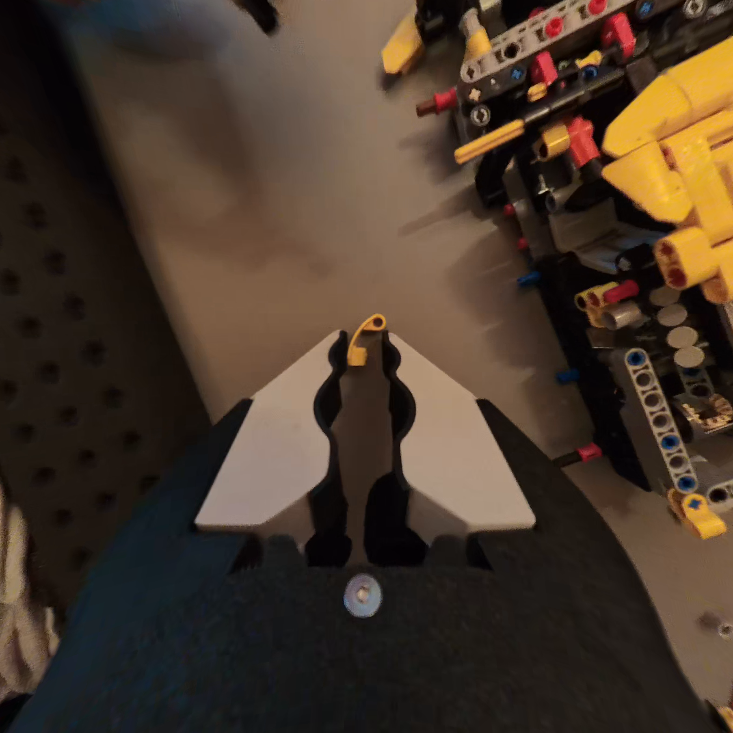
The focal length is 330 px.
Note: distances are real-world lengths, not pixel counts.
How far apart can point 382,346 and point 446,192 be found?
0.078 m

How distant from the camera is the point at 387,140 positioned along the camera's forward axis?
0.154 m

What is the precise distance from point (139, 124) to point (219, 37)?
2.21 inches

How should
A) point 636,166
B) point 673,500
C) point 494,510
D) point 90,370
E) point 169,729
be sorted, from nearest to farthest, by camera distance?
point 169,729
point 494,510
point 636,166
point 673,500
point 90,370

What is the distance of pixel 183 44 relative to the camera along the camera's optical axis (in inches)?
6.20

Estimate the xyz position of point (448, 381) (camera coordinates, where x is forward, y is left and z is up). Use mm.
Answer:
(102, -26, -5)

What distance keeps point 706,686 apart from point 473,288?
226 millimetres

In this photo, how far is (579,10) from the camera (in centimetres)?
12.1

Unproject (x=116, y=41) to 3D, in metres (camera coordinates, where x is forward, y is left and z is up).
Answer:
(0.160, 0.119, 0.155)

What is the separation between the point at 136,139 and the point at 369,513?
21.7 cm

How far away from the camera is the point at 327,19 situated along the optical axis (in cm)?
15.2

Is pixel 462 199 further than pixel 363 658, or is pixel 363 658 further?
pixel 462 199

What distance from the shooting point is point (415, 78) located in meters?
0.151

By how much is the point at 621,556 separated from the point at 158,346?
178 millimetres

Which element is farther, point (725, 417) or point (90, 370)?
point (90, 370)

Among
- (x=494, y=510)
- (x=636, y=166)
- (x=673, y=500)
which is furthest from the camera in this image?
(x=673, y=500)

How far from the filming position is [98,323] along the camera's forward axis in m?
0.147

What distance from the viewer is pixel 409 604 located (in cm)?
4.8

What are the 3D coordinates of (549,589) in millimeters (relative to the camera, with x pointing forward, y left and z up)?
(53, -30, -37)

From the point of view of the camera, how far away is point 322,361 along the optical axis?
112 millimetres

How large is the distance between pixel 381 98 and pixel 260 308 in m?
0.113

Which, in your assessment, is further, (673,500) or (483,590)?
(673,500)

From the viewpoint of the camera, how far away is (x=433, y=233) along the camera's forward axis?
0.155 m
